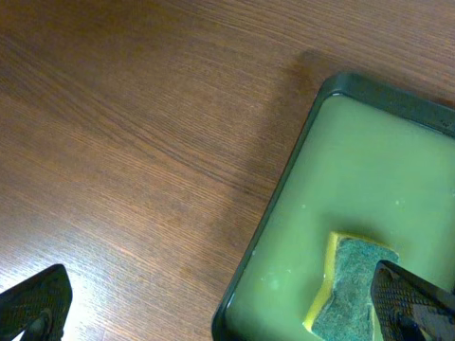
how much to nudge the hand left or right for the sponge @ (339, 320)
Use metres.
0.100 m to the right
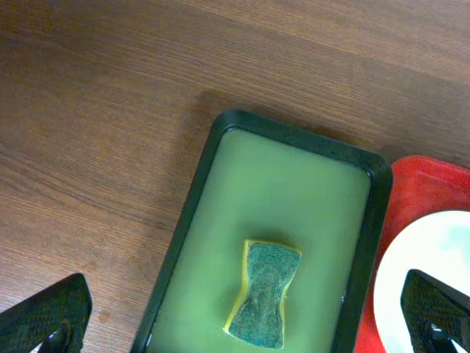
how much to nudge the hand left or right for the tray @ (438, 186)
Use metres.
0.214 m to the right
